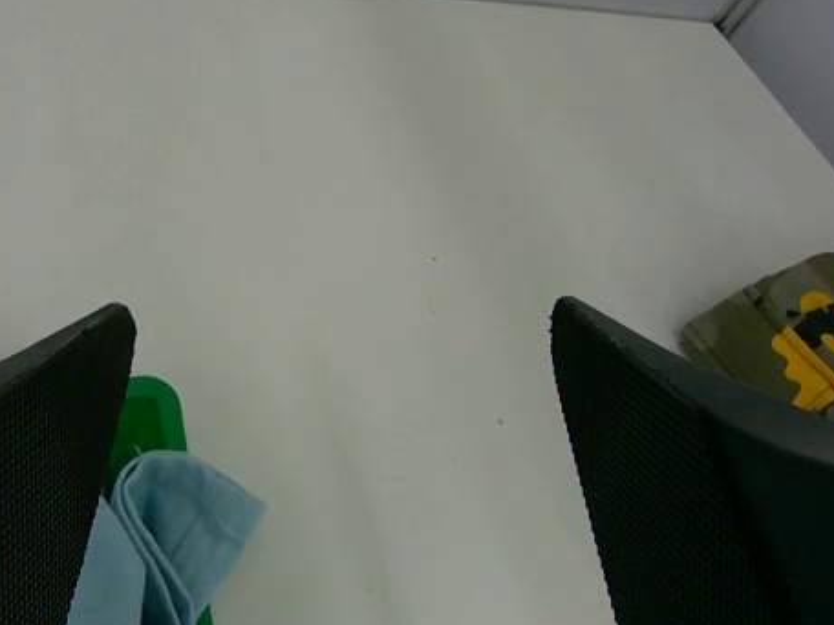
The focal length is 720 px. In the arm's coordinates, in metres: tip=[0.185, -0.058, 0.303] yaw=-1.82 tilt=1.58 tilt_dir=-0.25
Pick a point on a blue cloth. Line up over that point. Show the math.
Blue cloth: pixel (160, 534)
Going straight down, the gripper lands at: (204, 587)
Gap right in the image ≈ -0.023 m
Gap up in the image ≈ 0.021 m
Image right, in the arm's axes = (cos(yaw), sin(yaw)) = (cos(-1.82), sin(-1.82)) = (-0.247, -0.969)
Image up, in the arm's axes = (-sin(yaw), cos(yaw)) = (0.969, -0.247)
Move = gap right × image right + gap up × image up = -0.023 × (-0.247, -0.969) + 0.021 × (0.969, -0.247) = (0.026, 0.017) m
Goal = tip + move = (0.185, -0.058) + (0.026, 0.017) = (0.211, -0.041) m
Distance to move = √(0.026² + 0.017²) = 0.031 m
Lined up to begin with (within 0.02 m)? 0.031 ≥ 0.02, so no
